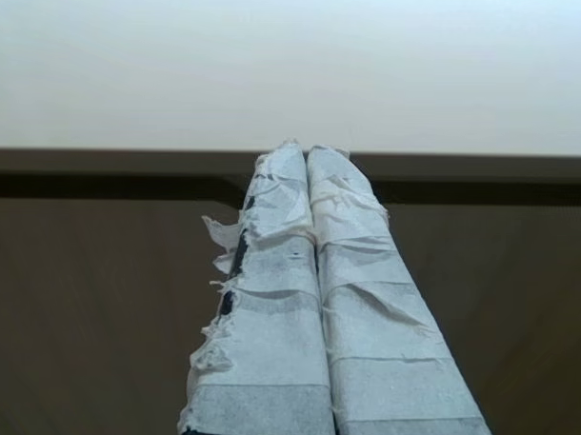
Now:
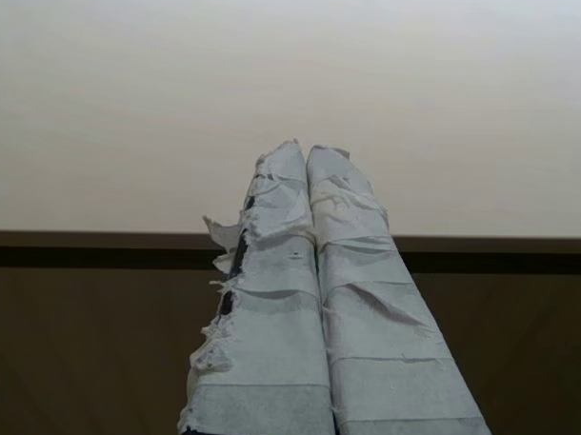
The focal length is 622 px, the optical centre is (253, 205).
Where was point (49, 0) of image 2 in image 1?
out of view
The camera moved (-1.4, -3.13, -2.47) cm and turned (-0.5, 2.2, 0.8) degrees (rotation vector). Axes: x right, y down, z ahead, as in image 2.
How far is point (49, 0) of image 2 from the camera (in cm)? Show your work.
In image 1: out of view, so can't triangulate
Estimated depth: about 29.8 cm
